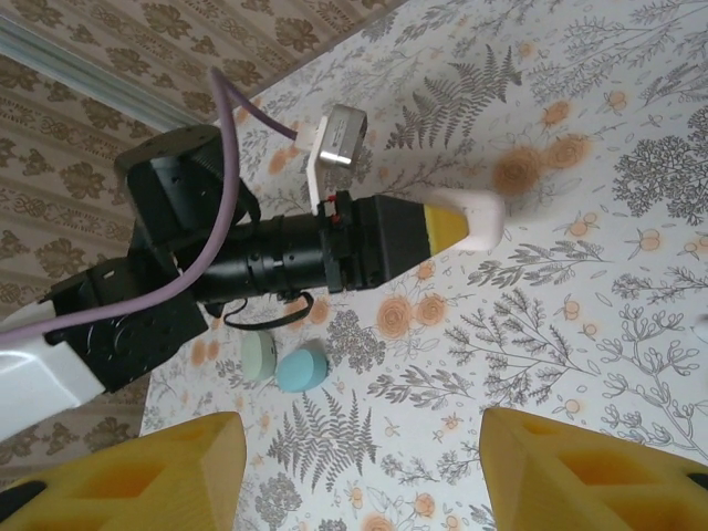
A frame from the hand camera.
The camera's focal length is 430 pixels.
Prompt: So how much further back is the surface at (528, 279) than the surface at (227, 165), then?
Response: Looks like 9.8 cm.

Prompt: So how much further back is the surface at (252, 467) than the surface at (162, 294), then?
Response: Looks like 26.2 cm.

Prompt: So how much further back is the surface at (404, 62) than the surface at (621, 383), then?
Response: Looks like 22.2 cm.

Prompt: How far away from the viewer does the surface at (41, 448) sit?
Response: Roughly 66.3 cm.

